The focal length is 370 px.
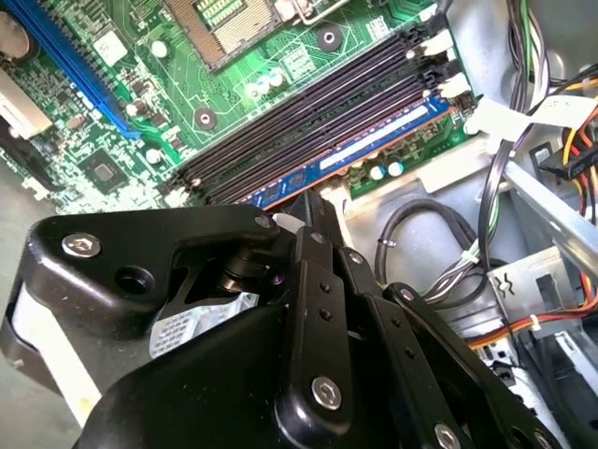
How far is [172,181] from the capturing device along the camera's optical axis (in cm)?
19.9

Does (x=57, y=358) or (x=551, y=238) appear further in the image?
(x=551, y=238)

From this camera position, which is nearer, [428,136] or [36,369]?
[36,369]

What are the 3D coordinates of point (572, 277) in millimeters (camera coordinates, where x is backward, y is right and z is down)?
(-209, 157, 31)

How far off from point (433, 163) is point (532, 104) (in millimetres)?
56

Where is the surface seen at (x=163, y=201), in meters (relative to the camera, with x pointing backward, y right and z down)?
(-0.223, -0.082, -0.013)

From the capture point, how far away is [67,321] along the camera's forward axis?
0.066 metres

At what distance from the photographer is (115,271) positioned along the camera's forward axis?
68mm

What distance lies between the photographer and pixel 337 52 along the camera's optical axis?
0.178 metres

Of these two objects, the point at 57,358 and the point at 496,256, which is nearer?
the point at 57,358

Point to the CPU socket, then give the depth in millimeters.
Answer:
(225,19), 172 millimeters

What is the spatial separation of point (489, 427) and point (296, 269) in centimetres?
5.6

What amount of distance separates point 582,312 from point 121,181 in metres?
0.266

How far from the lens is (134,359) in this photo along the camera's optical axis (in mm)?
67

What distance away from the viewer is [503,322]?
20.0 centimetres

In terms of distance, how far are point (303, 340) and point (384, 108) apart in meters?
0.145

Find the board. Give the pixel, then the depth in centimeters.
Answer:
(141, 123), 20.0 centimeters

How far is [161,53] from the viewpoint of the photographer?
0.587ft

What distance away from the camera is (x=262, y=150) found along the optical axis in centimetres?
20.1
